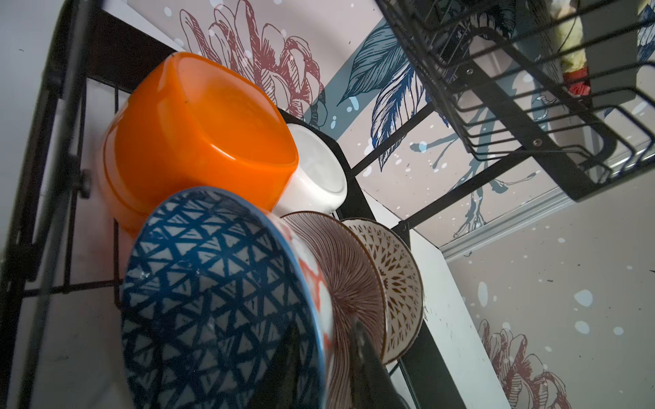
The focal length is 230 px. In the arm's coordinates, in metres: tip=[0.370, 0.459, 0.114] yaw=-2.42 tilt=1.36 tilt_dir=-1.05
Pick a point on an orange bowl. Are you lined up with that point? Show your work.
Orange bowl: at (199, 130)
Going straight down, the gripper lands at: (207, 380)
Gap right in the image ≈ -0.077 m
Gap up in the image ≈ 0.072 m
Image right, in the arm's axes = (cos(yaw), sin(yaw)) = (cos(-2.42), sin(-2.42)) = (-0.751, -0.661)
Image up, in the arm's axes = (-sin(yaw), cos(yaw)) = (0.661, -0.751)
Move = gap right × image right + gap up × image up = -0.077 × (-0.751, -0.661) + 0.072 × (0.661, -0.751) = (0.105, -0.003) m
Target = tip + move = (0.370, 0.459) + (0.105, -0.003) = (0.475, 0.456) m
Distance to move = √(0.105² + (-0.003)²) = 0.105 m
Lined up (within 0.02 m)? 0.105 ≥ 0.02, so no
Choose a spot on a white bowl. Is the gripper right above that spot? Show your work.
White bowl: at (317, 188)
Going straight down, the gripper lands at: (207, 380)
Gap right in the image ≈ 0.025 m
Gap up in the image ≈ 0.133 m
Image right, in the arm's axes = (cos(yaw), sin(yaw)) = (cos(-2.42), sin(-2.42)) = (-0.751, -0.661)
Image up, in the arm's axes = (-sin(yaw), cos(yaw)) = (0.661, -0.751)
Move = gap right × image right + gap up × image up = 0.025 × (-0.751, -0.661) + 0.133 × (0.661, -0.751) = (0.069, -0.116) m
Target = tip + move = (0.370, 0.459) + (0.069, -0.116) = (0.439, 0.343) m
Distance to move = √(0.069² + (-0.116)²) = 0.135 m
Lined up (within 0.02 m)? 0.135 ≥ 0.02, so no
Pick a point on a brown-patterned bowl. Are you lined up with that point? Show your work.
Brown-patterned bowl: at (390, 253)
Going straight down, the gripper lands at: (207, 380)
Gap right in the image ≈ 0.087 m
Gap up in the image ≈ 0.081 m
Image right, in the arm's axes = (cos(yaw), sin(yaw)) = (cos(-2.42), sin(-2.42)) = (-0.751, -0.661)
Image up, in the arm's axes = (-sin(yaw), cos(yaw)) = (0.661, -0.751)
Move = gap right × image right + gap up × image up = 0.087 × (-0.751, -0.661) + 0.081 × (0.661, -0.751) = (-0.012, -0.118) m
Target = tip + move = (0.370, 0.459) + (-0.012, -0.118) = (0.358, 0.341) m
Distance to move = √((-0.012)² + (-0.118)²) = 0.119 m
Lined up (within 0.02 m)? 0.119 ≥ 0.02, so no
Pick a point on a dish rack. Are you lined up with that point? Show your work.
Dish rack: at (581, 173)
Going straight down, the gripper lands at: (207, 380)
Gap right in the image ≈ 0.159 m
Gap up in the image ≈ 0.112 m
Image right, in the arm's axes = (cos(yaw), sin(yaw)) = (cos(-2.42), sin(-2.42)) = (-0.751, -0.661)
Image up, in the arm's axes = (-sin(yaw), cos(yaw)) = (0.661, -0.751)
Move = gap right × image right + gap up × image up = 0.159 × (-0.751, -0.661) + 0.112 × (0.661, -0.751) = (-0.045, -0.189) m
Target = tip + move = (0.370, 0.459) + (-0.045, -0.189) = (0.325, 0.270) m
Distance to move = √((-0.045)² + (-0.189)²) = 0.194 m
Lined up (within 0.02 m)? 0.194 ≥ 0.02, so no
